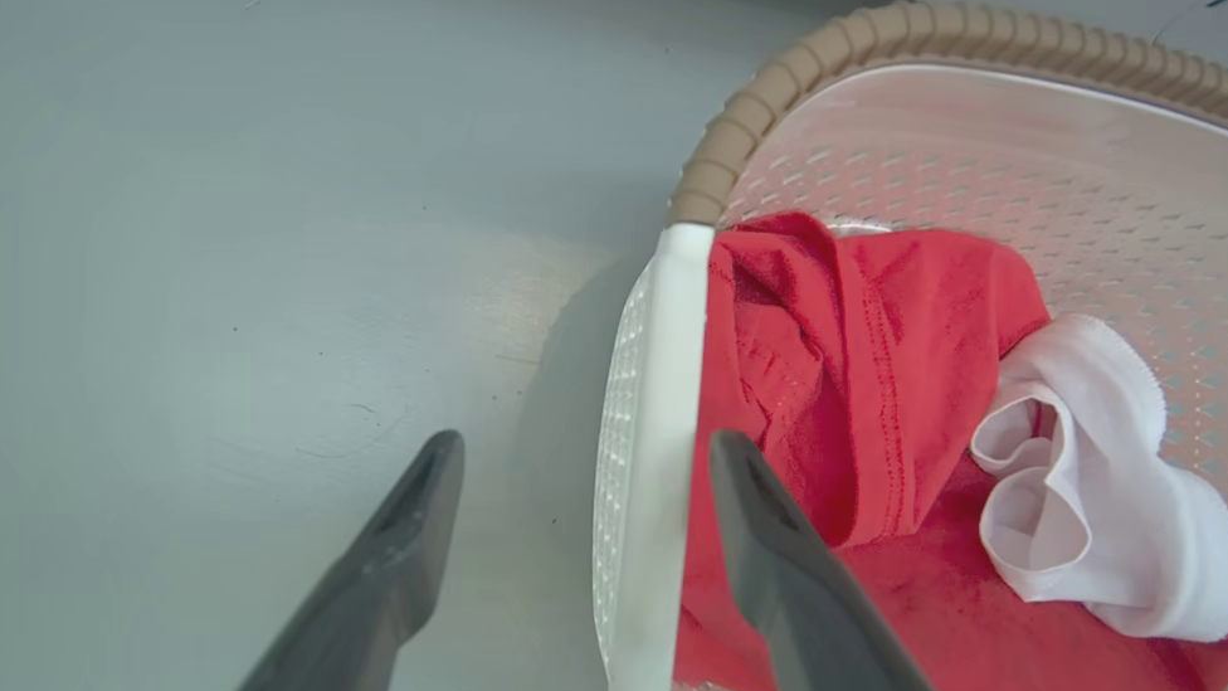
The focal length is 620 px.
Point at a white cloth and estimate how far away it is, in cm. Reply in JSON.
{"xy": [1105, 526], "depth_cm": 20.2}
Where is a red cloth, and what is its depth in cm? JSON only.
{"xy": [865, 325], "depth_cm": 19.6}
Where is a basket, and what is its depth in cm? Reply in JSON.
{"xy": [1015, 127], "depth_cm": 16.7}
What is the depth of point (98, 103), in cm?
20.7
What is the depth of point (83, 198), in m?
0.21
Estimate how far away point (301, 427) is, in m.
0.22
